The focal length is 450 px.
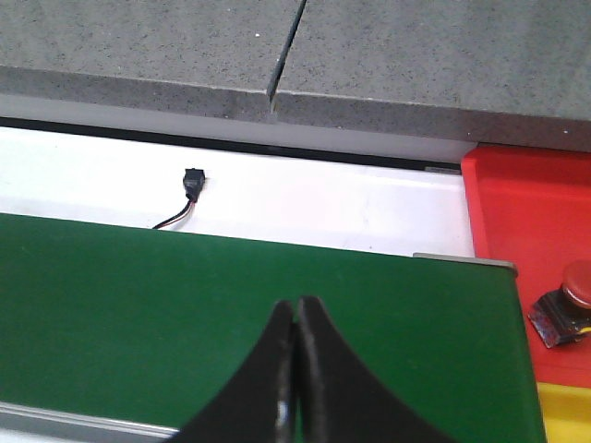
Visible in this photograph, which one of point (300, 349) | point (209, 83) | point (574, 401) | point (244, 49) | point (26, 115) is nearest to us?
point (300, 349)

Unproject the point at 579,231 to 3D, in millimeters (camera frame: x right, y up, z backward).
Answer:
(290, -21, -465)

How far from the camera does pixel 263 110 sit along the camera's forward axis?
48.0cm

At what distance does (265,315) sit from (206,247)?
0.077 meters

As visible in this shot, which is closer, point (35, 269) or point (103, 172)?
point (35, 269)

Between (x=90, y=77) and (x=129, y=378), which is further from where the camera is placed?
(x=90, y=77)

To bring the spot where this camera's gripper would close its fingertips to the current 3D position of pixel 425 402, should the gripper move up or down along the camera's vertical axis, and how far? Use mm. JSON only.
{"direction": "down", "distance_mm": 89}

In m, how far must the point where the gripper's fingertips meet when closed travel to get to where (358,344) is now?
0.210

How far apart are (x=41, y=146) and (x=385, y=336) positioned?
0.467 meters

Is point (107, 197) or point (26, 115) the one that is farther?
point (26, 115)

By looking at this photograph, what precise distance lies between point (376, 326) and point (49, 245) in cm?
26.4

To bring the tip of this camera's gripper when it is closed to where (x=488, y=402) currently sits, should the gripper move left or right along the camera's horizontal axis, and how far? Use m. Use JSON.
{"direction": "right", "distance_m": 0.120}

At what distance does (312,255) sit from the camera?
0.359 m

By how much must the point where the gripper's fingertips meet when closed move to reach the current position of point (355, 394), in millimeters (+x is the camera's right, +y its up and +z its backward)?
(7, 3, 45)

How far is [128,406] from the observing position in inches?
11.33

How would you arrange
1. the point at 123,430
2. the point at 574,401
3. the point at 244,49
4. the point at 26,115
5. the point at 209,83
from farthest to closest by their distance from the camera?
the point at 26,115 > the point at 244,49 > the point at 209,83 > the point at 574,401 > the point at 123,430

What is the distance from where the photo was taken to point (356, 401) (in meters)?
0.070

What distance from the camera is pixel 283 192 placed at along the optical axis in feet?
1.645

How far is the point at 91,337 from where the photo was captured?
0.318 m

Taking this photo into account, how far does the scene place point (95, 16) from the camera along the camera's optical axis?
22.30 inches

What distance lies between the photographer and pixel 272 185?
20.04 inches

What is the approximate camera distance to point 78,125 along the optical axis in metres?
0.570

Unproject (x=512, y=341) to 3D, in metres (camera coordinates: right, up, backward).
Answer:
(0.151, -0.090, -0.314)

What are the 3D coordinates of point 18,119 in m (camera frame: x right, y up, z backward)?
(-0.347, 0.116, -0.580)

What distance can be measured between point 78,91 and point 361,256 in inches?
14.43

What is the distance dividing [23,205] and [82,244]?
173 mm

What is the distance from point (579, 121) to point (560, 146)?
0.107ft
